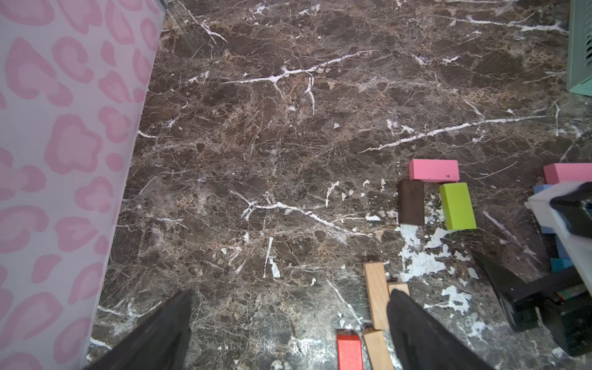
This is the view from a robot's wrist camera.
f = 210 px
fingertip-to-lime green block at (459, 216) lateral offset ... right by 0.231 m
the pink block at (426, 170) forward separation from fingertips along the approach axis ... 0.213 m
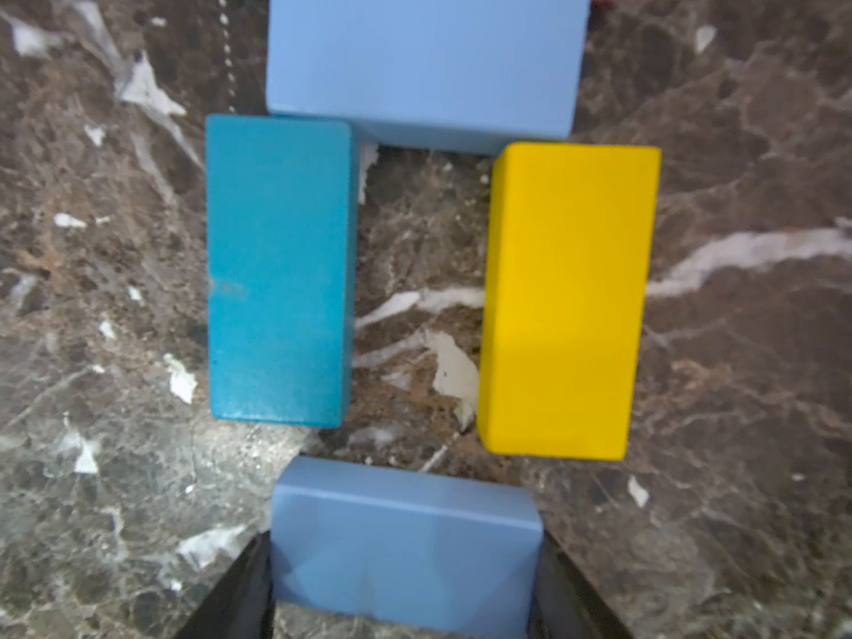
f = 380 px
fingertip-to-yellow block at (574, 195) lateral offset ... right by 0.035 m
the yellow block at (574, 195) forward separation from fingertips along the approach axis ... 0.018 m
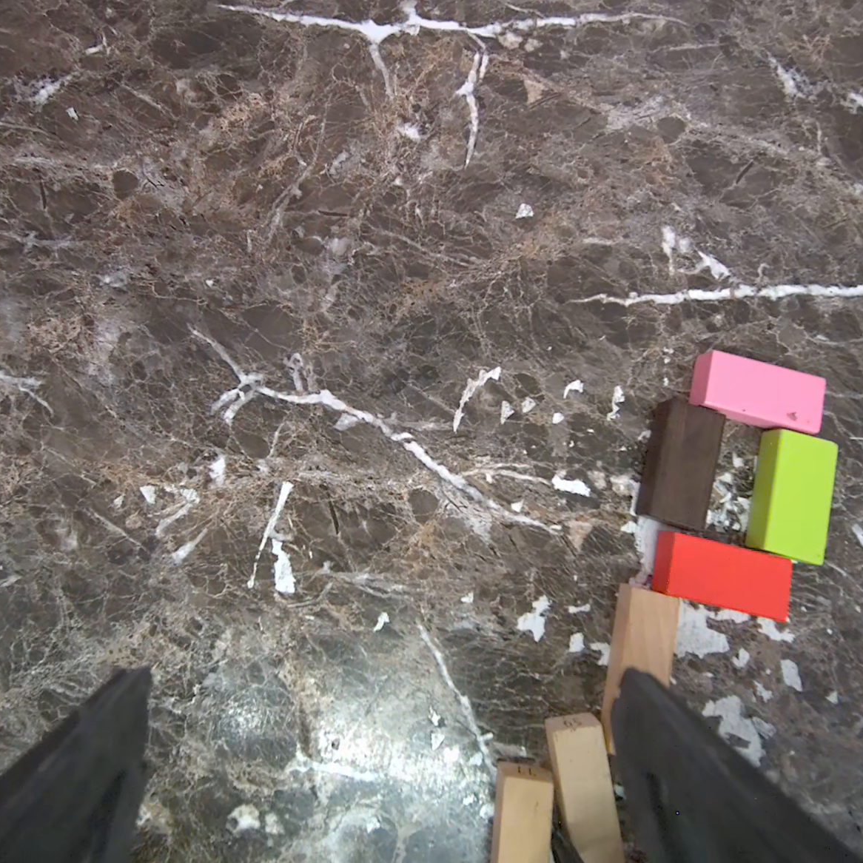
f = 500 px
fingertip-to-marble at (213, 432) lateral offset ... left by 0.095 m
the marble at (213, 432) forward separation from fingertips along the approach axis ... 0.182 m
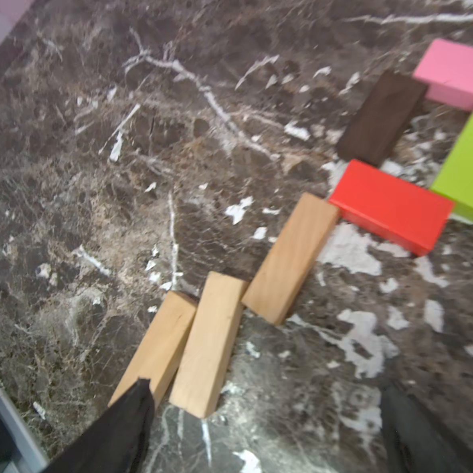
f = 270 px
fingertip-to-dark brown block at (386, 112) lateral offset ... right by 0.074 m
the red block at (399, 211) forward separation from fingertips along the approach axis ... 0.079 m
